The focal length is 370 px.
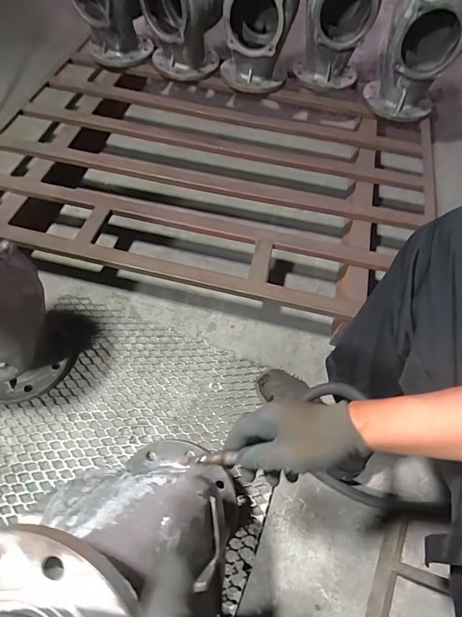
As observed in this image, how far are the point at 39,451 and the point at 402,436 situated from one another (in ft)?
2.145

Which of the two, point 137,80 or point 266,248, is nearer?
point 266,248

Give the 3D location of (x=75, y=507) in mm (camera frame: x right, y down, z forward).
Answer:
(-174, 224, 381)

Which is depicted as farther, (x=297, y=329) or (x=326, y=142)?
(x=326, y=142)

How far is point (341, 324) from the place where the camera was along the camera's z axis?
79.7cm

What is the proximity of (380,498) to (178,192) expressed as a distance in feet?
3.076

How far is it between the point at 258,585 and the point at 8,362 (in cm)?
57.0

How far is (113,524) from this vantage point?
332 millimetres

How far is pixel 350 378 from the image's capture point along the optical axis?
594 millimetres

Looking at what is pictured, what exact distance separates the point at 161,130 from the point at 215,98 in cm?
39.3

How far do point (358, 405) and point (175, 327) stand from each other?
56.2cm

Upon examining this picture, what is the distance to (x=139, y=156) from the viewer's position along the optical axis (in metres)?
1.275

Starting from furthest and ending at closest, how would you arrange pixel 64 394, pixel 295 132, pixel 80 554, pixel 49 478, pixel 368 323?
pixel 295 132, pixel 64 394, pixel 49 478, pixel 368 323, pixel 80 554

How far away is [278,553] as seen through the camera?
0.607 metres

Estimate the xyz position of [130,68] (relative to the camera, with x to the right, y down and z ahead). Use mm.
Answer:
(-332, -771, 1314)

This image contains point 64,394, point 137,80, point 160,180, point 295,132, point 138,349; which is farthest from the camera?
point 137,80

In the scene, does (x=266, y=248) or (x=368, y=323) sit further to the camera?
(x=266, y=248)

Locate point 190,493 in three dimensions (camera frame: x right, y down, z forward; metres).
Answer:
(-0.046, 0.215, 0.396)

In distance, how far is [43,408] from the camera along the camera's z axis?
2.401 ft

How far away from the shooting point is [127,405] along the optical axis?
74.6 centimetres

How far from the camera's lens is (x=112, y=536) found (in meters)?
0.314

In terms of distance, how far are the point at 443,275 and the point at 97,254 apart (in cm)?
66.5

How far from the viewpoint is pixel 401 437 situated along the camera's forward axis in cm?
34.0
